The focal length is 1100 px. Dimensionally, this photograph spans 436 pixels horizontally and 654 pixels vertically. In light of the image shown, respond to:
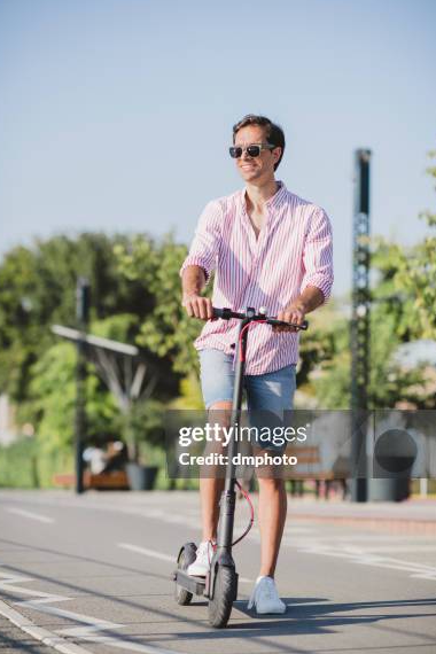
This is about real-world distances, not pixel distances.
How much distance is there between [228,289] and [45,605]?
71.4 inches

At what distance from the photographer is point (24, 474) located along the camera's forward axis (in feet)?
157

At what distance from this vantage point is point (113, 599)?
5.72 meters

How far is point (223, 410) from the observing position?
501 cm

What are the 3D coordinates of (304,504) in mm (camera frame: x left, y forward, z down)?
(-1494, 19014, 3058)

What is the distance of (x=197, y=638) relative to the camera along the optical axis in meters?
4.42

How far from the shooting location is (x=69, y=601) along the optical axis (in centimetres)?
560

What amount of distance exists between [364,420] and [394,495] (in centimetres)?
851

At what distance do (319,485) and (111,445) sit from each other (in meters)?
21.5

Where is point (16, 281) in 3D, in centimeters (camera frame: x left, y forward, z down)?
(991, 5423, -223)

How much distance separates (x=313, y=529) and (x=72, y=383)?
33.0 metres

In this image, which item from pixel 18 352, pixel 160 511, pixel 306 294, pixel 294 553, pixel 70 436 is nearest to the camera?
pixel 306 294

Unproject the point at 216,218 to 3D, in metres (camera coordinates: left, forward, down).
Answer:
(0.01, 5.29, -0.52)

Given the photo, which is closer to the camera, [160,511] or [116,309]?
[160,511]

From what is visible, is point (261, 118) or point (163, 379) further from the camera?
point (163, 379)

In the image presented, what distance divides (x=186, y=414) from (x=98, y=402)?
39608 mm

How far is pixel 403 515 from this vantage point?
14396mm

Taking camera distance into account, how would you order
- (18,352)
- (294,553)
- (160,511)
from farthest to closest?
1. (18,352)
2. (160,511)
3. (294,553)

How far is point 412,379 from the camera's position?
92.8ft

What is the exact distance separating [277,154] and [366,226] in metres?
14.3

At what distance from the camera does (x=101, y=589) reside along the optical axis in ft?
20.3

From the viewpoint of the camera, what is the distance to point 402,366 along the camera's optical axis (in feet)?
95.1

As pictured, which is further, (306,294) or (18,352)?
(18,352)
